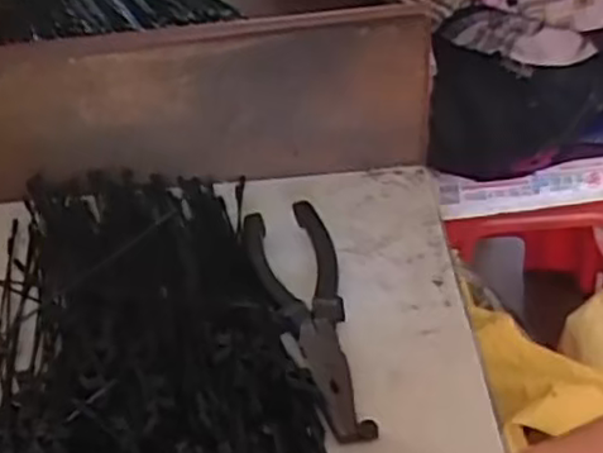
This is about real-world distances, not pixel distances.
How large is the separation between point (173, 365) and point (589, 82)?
0.657m

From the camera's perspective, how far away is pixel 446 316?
1.536ft

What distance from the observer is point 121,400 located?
16.09 inches

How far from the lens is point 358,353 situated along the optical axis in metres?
0.444

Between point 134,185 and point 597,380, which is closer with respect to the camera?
point 134,185

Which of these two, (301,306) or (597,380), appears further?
(597,380)

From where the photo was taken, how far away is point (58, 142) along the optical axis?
0.565 m

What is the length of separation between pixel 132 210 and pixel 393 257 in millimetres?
184

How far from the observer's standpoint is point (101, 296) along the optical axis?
1.538ft

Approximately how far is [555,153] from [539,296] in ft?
2.124

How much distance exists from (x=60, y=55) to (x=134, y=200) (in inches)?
4.37

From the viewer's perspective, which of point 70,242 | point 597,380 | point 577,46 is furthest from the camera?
point 577,46

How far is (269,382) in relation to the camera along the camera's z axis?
41.4 centimetres

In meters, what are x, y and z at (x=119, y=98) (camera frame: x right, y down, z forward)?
(-0.125, -0.088, 0.552)

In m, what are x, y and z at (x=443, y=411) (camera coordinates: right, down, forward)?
(0.072, 0.094, 0.415)

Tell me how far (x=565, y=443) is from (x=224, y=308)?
0.685 feet

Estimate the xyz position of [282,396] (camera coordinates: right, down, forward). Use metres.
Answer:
(-0.010, 0.086, 0.410)

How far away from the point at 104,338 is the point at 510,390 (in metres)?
0.410

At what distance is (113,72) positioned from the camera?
0.541m

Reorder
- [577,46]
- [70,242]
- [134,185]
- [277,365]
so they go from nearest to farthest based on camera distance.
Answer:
[277,365] → [70,242] → [134,185] → [577,46]

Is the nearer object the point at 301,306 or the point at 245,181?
the point at 301,306

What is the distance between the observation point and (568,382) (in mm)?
750

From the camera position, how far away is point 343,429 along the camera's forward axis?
0.400 m
